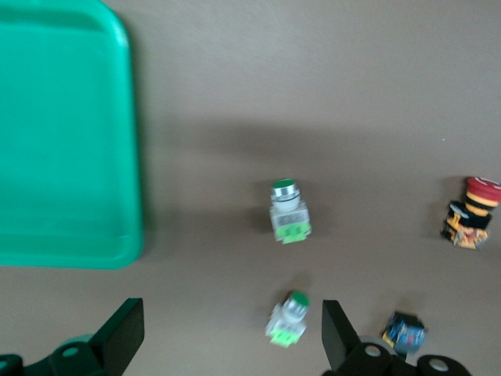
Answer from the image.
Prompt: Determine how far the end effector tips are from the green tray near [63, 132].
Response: Approximately 10.6 inches.

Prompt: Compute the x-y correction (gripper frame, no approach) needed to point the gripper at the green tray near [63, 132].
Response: 7.4 inches to the left / 4.3 inches up.

